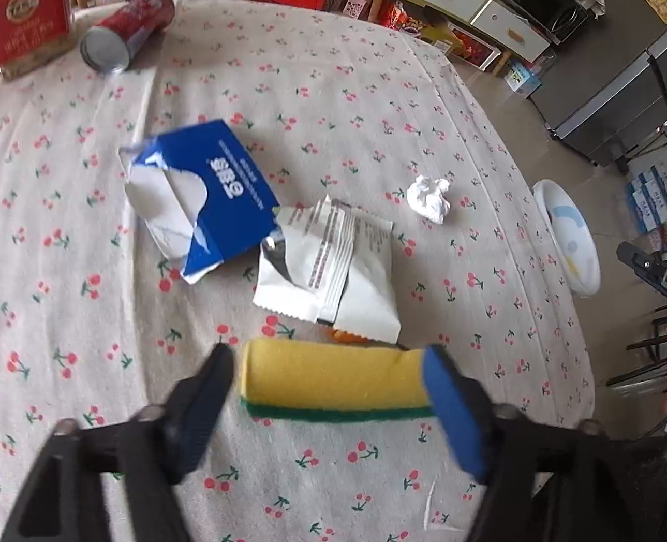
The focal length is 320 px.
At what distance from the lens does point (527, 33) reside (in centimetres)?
95.5

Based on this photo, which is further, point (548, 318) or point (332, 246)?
point (548, 318)

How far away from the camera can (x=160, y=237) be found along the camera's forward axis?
156 millimetres

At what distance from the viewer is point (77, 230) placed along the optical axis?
0.14 m

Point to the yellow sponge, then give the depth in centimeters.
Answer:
[335, 380], 10.6 centimeters

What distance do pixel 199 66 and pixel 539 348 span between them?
0.39m

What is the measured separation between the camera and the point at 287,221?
6.51 inches

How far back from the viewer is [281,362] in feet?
0.34

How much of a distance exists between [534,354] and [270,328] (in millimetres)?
228

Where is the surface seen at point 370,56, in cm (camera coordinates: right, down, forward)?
(4.4, -24.3, 30.1)

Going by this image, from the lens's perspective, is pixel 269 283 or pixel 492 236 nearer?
pixel 269 283

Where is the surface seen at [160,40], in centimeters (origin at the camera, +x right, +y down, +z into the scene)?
(-15.7, -21.2, 20.2)

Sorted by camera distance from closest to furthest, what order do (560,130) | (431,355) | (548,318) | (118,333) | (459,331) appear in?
(431,355) → (118,333) → (459,331) → (548,318) → (560,130)

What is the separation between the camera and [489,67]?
4.084ft

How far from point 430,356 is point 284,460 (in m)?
0.10

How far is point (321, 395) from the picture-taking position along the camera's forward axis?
103mm

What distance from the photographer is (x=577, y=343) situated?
10.97 inches

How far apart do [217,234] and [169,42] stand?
21.6 centimetres
